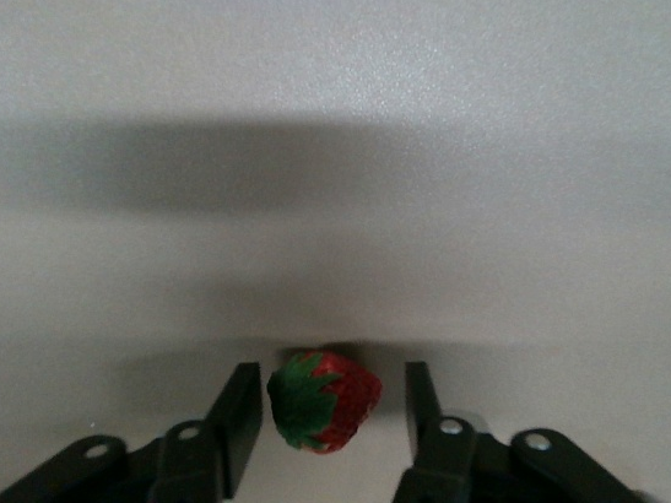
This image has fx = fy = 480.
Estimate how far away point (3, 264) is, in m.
0.16
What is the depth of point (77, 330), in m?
0.16
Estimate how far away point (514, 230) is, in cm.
16.4
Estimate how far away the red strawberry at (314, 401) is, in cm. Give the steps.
Physical size ≈ 3.1 cm
Edges: (287, 441), (346, 358)
Size in the image = √((346 − 287)² + (441 − 358)²) = 102 px
Depth = focal length × physical size / size in the image = 480 × 3.1 / 102 = 14.6 cm
